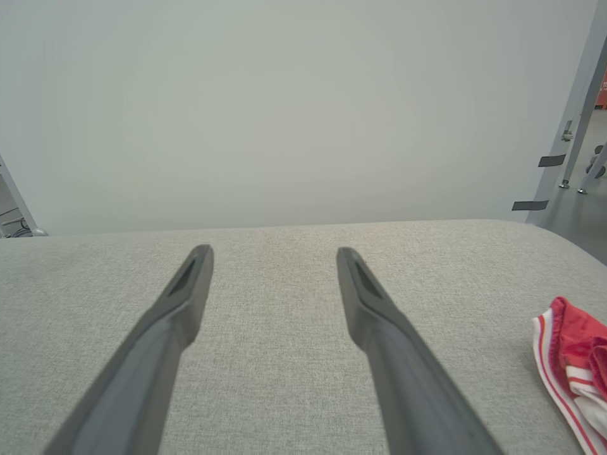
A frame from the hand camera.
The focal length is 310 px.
Q1. Which one is closer to the lens, the spot at pixel <466, 366> or the spot at pixel <53, 62>, in this image?
Options: the spot at pixel <466, 366> | the spot at pixel <53, 62>
A1. the spot at pixel <466, 366>

Q2. Depth to the spot at pixel <134, 212>, please.
Options: 0.431m | 0.700m
A2. 0.700m

Q3. Depth to the spot at pixel <498, 184>, please.
Options: 0.384m | 0.644m
A3. 0.644m

Q4. The spot at pixel <160, 383> is how far from the spot at pixel <466, 366>?
Options: 0.258m | 0.083m | 0.146m
A4. 0.258m

Q5. Need depth of the spot at pixel <600, 198> from the camera.
Options: 0.706m | 1.407m
A5. 1.407m

